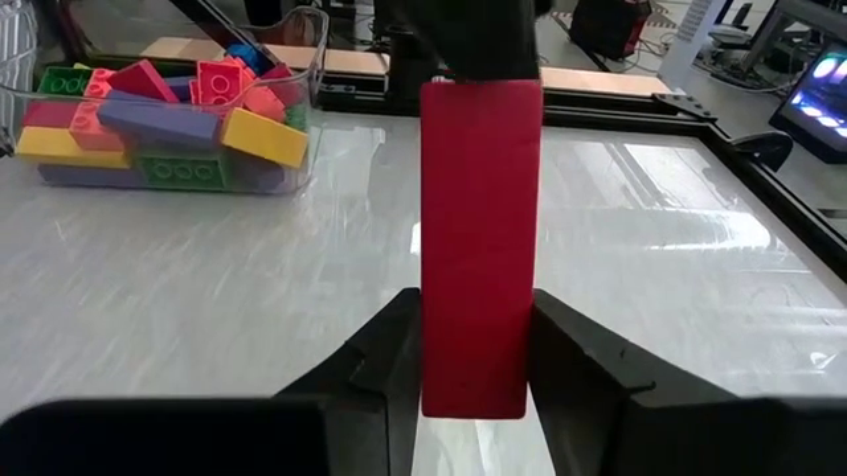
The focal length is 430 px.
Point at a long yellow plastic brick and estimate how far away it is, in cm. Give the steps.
Pixel: (262, 138)
Edges: (226, 124), (305, 151)
Span in the image = sqrt((305 - 226)**2 + (151 - 124)**2) = 83 px
Real span ~ 6.1 cm
Depth = focal length * real span / span in the image = 430 * 6.1 / 83 = 31.6 cm
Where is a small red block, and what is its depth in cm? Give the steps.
Pixel: (136, 79)
Edges: (141, 96), (149, 61)
Span in the image = sqrt((149 - 141)**2 + (96 - 61)**2) = 36 px
Real span ~ 2.7 cm
Depth = focal length * real span / span in the image = 430 * 2.7 / 36 = 32.2 cm
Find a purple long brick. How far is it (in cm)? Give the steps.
Pixel: (156, 123)
Edges: (155, 141), (160, 105)
Span in the image = sqrt((160 - 155)**2 + (141 - 105)**2) = 36 px
Real span ~ 2.6 cm
Depth = focal length * real span / span in the image = 430 * 2.6 / 36 = 31.1 cm
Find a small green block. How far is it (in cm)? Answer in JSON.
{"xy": [62, 81], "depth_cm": 36.2}
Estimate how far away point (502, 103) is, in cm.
8.8
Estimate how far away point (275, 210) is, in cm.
35.3
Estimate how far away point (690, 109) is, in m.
0.534
